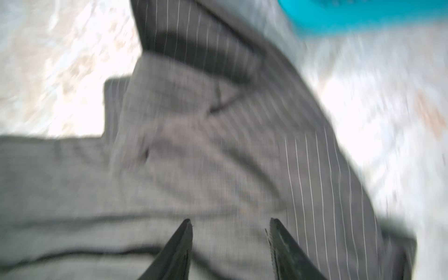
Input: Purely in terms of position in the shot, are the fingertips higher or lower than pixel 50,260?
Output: higher
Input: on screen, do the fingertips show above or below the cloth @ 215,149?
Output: below
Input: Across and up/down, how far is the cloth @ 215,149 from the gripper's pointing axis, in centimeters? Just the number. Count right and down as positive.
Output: -1.5, 2.2
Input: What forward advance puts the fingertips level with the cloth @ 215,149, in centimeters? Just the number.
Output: 12.3
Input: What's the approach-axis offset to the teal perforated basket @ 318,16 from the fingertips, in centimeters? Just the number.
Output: 14.8
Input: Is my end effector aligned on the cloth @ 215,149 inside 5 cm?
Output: yep
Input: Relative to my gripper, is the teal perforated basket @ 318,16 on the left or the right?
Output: right
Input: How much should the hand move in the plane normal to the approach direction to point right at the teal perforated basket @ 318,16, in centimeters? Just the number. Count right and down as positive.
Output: 10.1, -12.1
